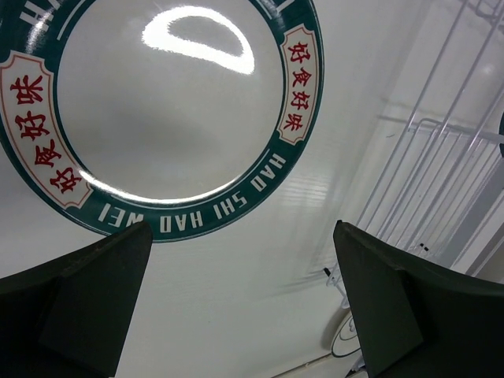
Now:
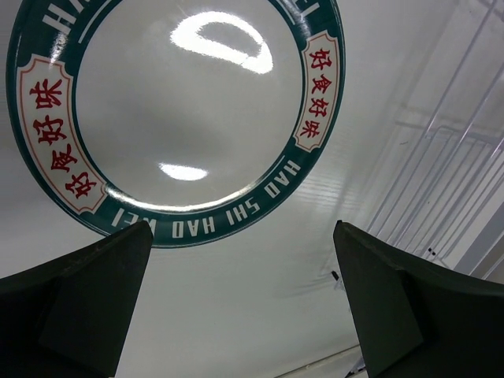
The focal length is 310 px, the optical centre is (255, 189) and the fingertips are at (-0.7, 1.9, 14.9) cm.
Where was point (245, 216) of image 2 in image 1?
[232, 210]
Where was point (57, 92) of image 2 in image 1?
[38, 88]
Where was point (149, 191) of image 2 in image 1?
[136, 186]
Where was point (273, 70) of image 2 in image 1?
[253, 64]
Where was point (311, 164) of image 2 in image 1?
[296, 157]
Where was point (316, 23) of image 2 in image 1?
[292, 17]
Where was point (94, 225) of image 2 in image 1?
[81, 220]
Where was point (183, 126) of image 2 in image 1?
[167, 121]
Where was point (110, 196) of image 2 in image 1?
[96, 191]
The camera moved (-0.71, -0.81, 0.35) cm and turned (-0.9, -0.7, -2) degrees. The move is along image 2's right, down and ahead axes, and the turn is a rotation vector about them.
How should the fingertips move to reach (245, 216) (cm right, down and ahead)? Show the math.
Same point in image 1: (232, 210)
Lens distortion: small
With the camera's turn undone = (232, 210) rotated by (0.9, 0.7, 2) degrees = (235, 204)
Disparity in y = 204 - 216 = -12 px
Pixels from centre = 204 - 189 = 15 px
Depth = (focal length * move down - pixels from centre * move ahead) / disparity = (310 * (-0.81) - 15 * 0.35) / (-12) = (-251.1 - 5.25) / (-12) = -256.35 / (-12) = 21.4 cm
Right of the camera = (x - centre x) * depth / focal length = (245 - 255) * 21.4 / 310 = -0.7 cm
Down from the camera = (y - centre y) * depth / focal length = (216 - 189) * 21.4 / 310 = 1.9 cm
From the fingertips = (right, down, depth) - fingertips = (-0.7, 1.9, 21.4) - (-0.7, 1.9, 14.9) = (0.0, 0.0, 6.5) cm
Between the fingers? no
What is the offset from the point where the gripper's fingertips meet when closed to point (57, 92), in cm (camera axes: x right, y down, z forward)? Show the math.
Same point in image 1: (38, 88)
Lens distortion: small
With the camera's turn undone = (38, 88) rotated by (0.9, 0.7, 2) degrees = (46, 76)
Disparity in y = 76 - 92 = -16 px
Pixels from centre = 76 - 189 = -113 px
Depth = (focal length * move down - pixels from centre * move ahead) / disparity = (310 * (-0.81) - (-113) * 0.35) / (-16) = (-251.1 - (-39.55)) / (-16) = -211.55 / (-16) = 13.2 cm
Right of the camera = (x - centre x) * depth / focal length = (57 - 255) * 13.2 / 310 = -8.4 cm
Down from the camera = (y - centre y) * depth / focal length = (92 - 189) * 13.2 / 310 = -4.1 cm
From the fingertips = (right, down, depth) - fingertips = (-8.4, -4.1, 13.2) - (-0.7, 1.9, 14.9) = (-7.7, -6.0, -1.7) cm
Between the fingers? no
